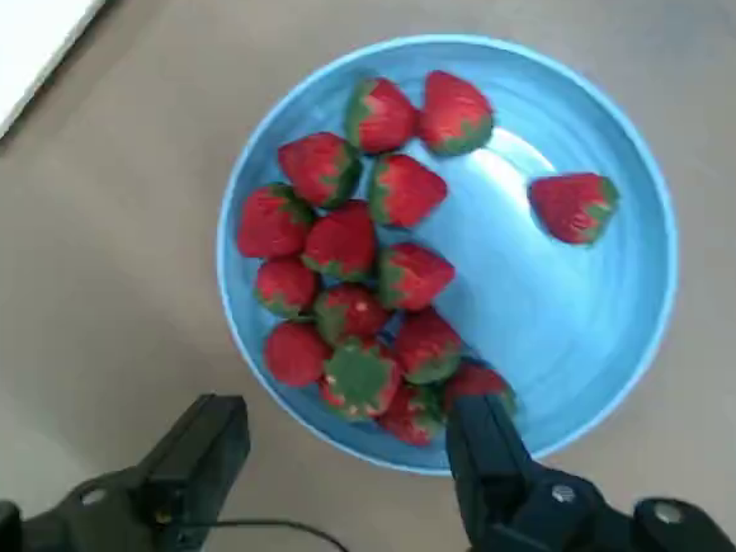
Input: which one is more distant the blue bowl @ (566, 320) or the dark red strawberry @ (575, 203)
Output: the blue bowl
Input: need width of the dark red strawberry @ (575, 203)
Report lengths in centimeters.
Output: 3.3 centimetres
